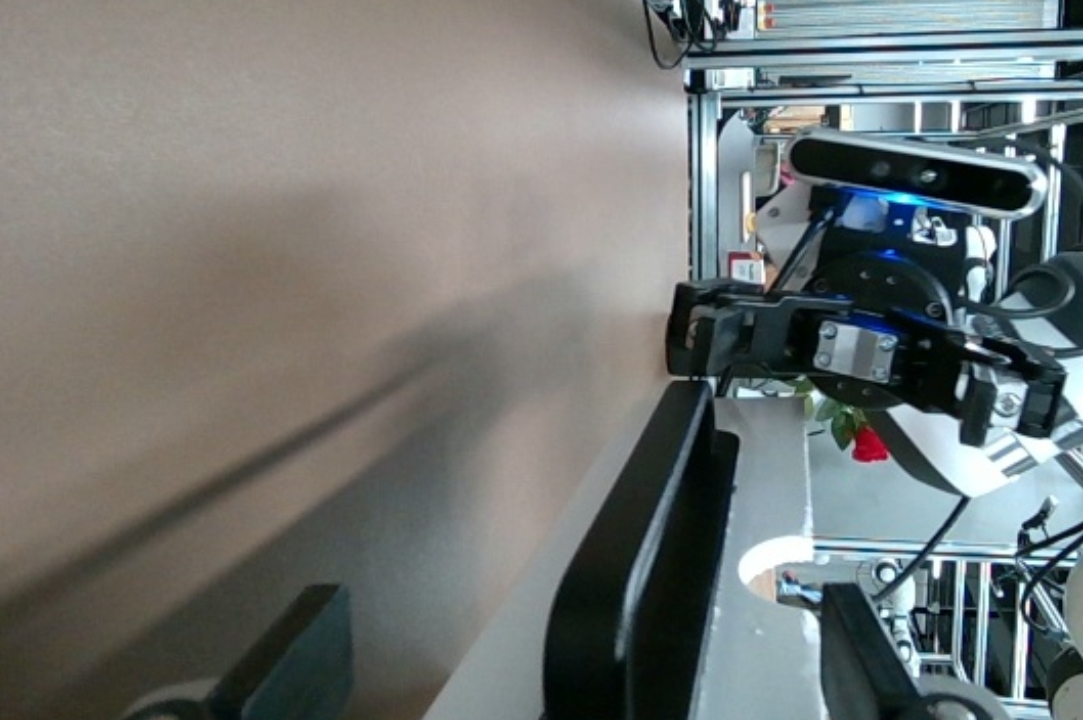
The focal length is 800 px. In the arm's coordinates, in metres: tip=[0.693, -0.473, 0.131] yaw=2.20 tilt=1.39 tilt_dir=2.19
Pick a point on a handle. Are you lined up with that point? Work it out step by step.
Handle: at (637, 588)
Going straight down, the gripper lands at: (37, 558)
Error right in the picture ≈ -0.019 m (measured parallel to the ground, though from here the point appears right of the landing spot)
Error up in the picture ≈ 0.011 m (measured parallel to the ground, though from here the point appears below the landing spot)
Picture right, in the arm's axes = (cos(yaw), sin(yaw)) = (cos(2.20), sin(2.20)) = (-0.589, 0.808)
Picture up, in the arm's axes = (-sin(yaw), cos(yaw)) = (-0.808, -0.589)
Move = error right × picture right + error up × picture up = -0.019 × (-0.589, 0.808) + 0.011 × (-0.808, -0.589) = (0.002, -0.022) m
New position = tip + move = (0.693, -0.473) + (0.002, -0.022) = (0.695, -0.495) m
Length of the move = √(0.002² + (-0.022)²) = 0.022 m
Lined up (within 0.02 m)? 0.022 ≥ 0.02, so no
